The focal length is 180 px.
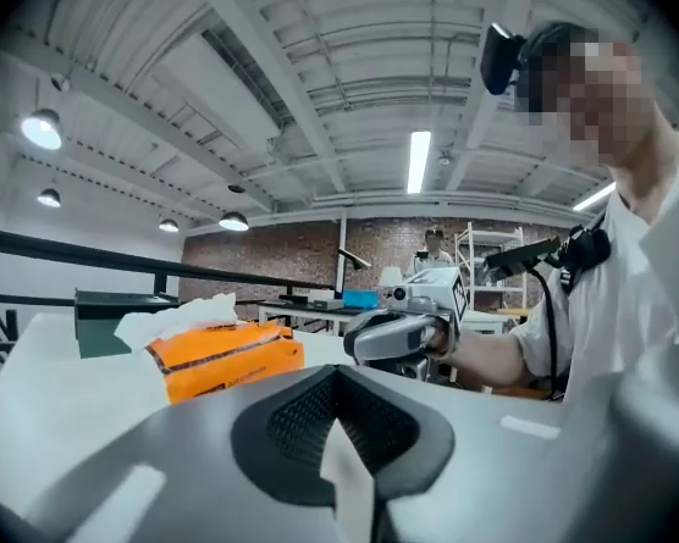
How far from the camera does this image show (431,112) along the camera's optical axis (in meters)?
1.744

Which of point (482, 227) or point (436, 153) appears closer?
point (436, 153)

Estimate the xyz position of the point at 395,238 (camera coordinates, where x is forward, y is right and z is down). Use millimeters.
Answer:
(3592, 1115, -664)

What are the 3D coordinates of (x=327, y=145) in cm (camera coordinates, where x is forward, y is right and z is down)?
(235.5, -16.0, -181.4)

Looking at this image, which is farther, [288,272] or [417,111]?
[288,272]

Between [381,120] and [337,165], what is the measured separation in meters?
1.030

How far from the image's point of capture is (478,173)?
2682mm

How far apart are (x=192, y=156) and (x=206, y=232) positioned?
357.9cm

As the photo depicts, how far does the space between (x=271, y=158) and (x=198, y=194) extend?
271.9 cm

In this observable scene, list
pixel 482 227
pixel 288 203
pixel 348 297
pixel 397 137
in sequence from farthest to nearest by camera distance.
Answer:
pixel 288 203 → pixel 482 227 → pixel 397 137 → pixel 348 297

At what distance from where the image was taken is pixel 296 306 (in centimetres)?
140.8

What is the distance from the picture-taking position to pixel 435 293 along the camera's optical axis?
0.676 ft

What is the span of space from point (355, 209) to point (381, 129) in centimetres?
181.5

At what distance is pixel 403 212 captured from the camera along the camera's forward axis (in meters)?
3.620

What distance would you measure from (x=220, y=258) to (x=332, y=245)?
350.7 cm

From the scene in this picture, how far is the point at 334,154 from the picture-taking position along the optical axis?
262.4 cm

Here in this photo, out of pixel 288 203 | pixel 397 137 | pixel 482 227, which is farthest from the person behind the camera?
pixel 288 203

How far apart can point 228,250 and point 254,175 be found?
9.037ft

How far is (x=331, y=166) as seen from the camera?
2.709 m

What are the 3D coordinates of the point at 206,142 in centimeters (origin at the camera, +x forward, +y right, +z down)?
(227.4, -217.5, -215.7)

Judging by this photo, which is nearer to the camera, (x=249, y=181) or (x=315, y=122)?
(x=315, y=122)

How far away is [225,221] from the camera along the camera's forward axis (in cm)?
296.3

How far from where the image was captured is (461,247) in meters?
3.193
